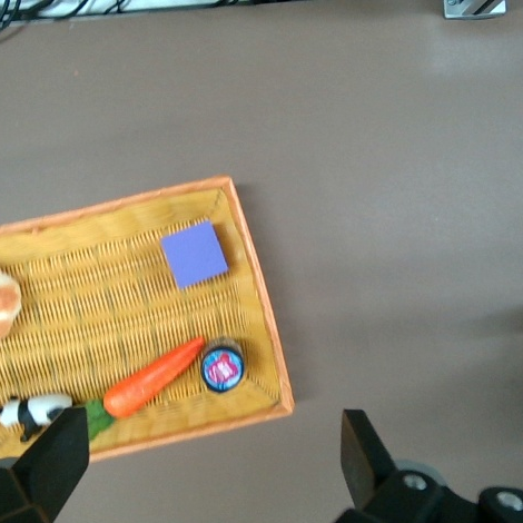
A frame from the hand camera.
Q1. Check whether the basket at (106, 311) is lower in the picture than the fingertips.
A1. No.

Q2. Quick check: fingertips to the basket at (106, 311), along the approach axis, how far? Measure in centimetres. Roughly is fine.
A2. Approx. 38 centimetres.

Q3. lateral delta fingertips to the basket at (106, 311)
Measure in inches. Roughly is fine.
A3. My estimate is 6 inches left.

